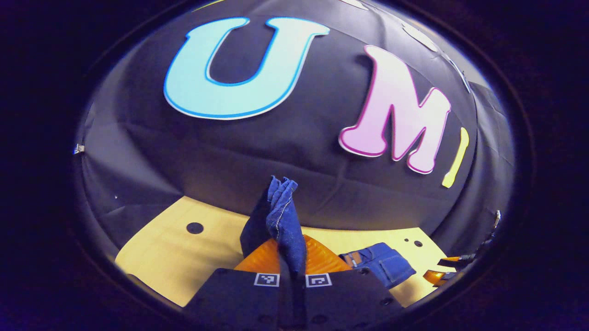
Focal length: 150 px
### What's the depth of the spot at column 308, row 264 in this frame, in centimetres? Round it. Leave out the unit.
8

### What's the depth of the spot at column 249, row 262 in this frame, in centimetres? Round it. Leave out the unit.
8

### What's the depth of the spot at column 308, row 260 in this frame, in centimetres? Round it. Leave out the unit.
9

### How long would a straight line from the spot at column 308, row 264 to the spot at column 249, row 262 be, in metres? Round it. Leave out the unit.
0.04

